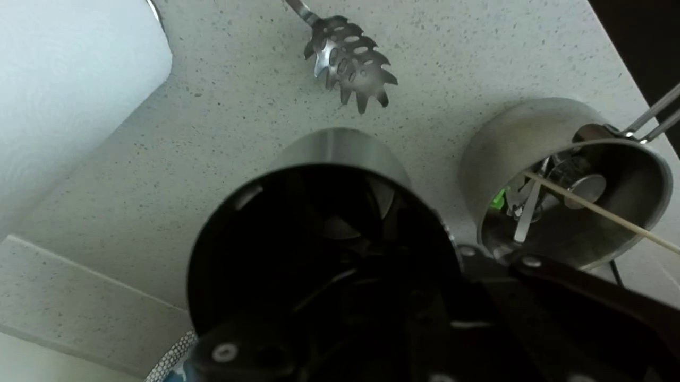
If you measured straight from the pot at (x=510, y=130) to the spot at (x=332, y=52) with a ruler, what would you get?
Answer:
181 mm
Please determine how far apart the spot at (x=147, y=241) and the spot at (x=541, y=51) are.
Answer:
501 mm
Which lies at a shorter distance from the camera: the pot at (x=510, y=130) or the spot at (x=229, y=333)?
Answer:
the spot at (x=229, y=333)
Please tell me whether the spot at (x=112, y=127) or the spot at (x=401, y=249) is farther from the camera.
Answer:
the spot at (x=112, y=127)
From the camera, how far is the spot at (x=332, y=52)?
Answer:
355 mm
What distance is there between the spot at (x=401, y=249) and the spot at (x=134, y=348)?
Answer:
529 mm
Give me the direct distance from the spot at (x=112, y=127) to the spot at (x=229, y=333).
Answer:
247 mm
